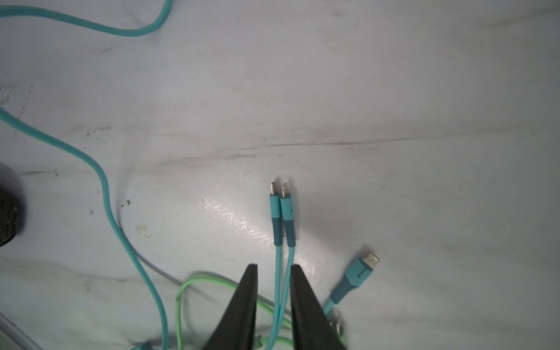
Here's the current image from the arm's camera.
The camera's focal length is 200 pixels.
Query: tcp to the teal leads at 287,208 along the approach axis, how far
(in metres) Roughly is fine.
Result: Estimated 0.04 m.
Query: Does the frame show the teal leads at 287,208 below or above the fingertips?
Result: In the frame, the teal leads at 287,208 is above the fingertips.
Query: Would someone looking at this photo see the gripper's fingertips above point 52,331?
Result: Yes.
